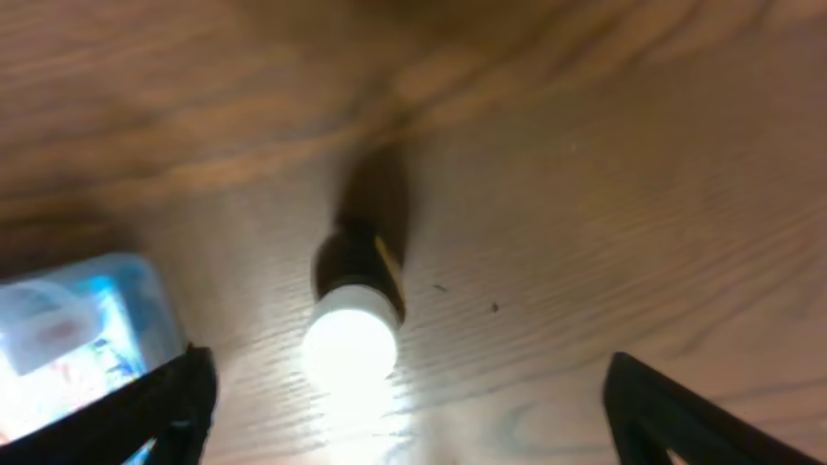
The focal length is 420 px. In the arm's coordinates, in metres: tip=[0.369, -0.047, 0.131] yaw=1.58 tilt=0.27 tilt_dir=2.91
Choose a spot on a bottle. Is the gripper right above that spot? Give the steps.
Bottle: at (352, 324)
Where the gripper would land: (401, 322)
Gap right in the image ≈ -0.015 m
Gap up in the image ≈ 0.000 m
Image right, in the arm's axes = (cos(yaw), sin(yaw)) = (cos(1.58), sin(1.58)) = (-0.009, 1.000)
Image up, in the arm's axes = (-sin(yaw), cos(yaw)) = (-1.000, -0.009)
Move = gap right · image right + gap up · image up = -0.015 · (-0.009, 1.000) + 0.000 · (-1.000, -0.009) = (0.000, -0.015) m
New position = tip + move = (0.369, -0.047) + (0.000, -0.015) = (0.369, -0.062) m
Length of the move = √(0.000² + (-0.015)²) = 0.015 m
Lined up (within 0.02 m)? 0.015 < 0.02, so yes
